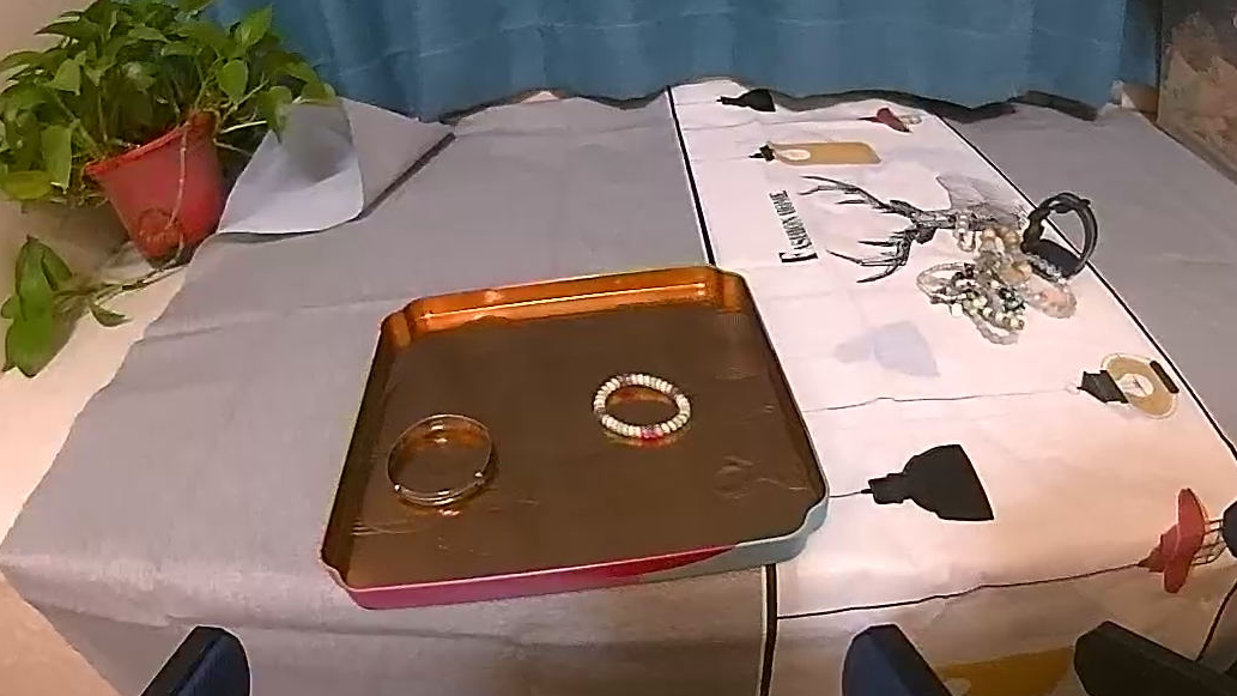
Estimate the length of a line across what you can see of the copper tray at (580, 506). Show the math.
True size: about 25.8 cm
Edges: (345, 461), (796, 408)
Apparent size = sqrt((796 - 345)^2 + (461 - 408)^2) = 454 px
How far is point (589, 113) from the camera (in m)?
0.823
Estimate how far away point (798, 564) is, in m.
0.326
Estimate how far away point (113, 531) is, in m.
0.420
